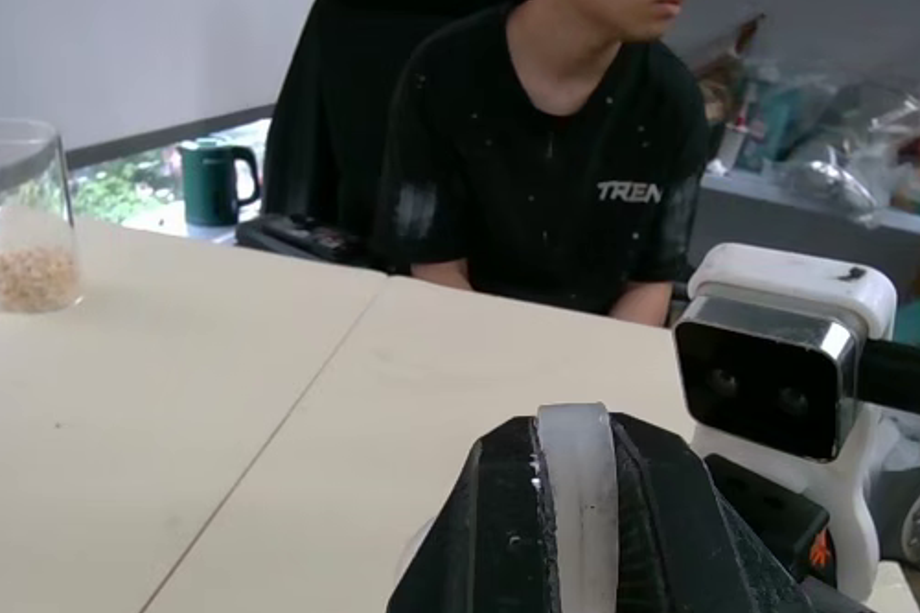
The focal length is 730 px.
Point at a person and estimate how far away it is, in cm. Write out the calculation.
Position in the image: (543, 127)
Opposite edges: (396, 86), (708, 139)
Size in pixels = sqrt((708 - 396)^2 + (139 - 86)^2) = 316 px
Actual size: about 41.0 cm
Depth = focal length * actual size / size in pixels = 730 * 41.0 / 316 = 94.7 cm
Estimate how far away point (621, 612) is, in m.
0.080
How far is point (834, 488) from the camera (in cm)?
19.0
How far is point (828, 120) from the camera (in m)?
1.407
